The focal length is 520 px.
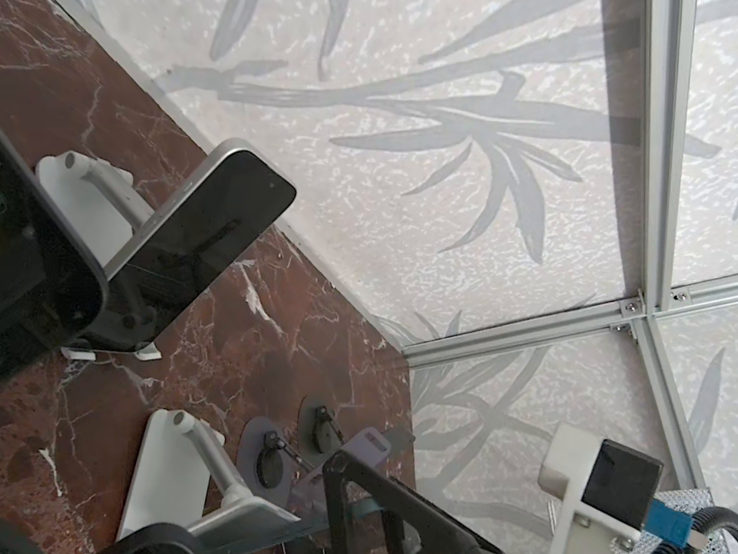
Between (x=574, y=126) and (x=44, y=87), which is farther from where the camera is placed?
(x=574, y=126)

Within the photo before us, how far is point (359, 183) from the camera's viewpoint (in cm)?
59.3

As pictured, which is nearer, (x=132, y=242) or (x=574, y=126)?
(x=132, y=242)

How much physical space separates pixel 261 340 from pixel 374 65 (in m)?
0.26

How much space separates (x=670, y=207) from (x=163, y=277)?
53.6 cm

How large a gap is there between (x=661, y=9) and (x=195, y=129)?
39.6 cm

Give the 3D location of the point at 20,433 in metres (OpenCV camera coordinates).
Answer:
(-0.187, 0.079, 0.260)

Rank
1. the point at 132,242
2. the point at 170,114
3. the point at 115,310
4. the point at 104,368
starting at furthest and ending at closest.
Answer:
the point at 170,114 → the point at 104,368 → the point at 115,310 → the point at 132,242

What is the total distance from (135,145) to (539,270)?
0.56 meters

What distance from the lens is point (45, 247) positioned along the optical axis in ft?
0.42

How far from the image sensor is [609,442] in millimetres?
239

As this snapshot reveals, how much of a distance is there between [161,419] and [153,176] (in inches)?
7.11

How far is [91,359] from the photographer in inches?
11.33

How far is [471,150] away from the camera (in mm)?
564

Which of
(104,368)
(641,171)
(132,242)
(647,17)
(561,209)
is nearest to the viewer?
(132,242)

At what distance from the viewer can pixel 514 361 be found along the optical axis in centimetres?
86.9

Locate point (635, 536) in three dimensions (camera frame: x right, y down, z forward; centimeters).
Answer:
(11.2, 10.4, 21.9)

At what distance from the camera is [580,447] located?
24.0cm

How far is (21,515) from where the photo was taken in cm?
24.9

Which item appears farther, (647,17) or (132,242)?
(647,17)

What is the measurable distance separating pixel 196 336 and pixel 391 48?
28.2 centimetres

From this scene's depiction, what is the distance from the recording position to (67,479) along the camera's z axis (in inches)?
10.87

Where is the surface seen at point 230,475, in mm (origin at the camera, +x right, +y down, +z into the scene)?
(-88, 117, 313)
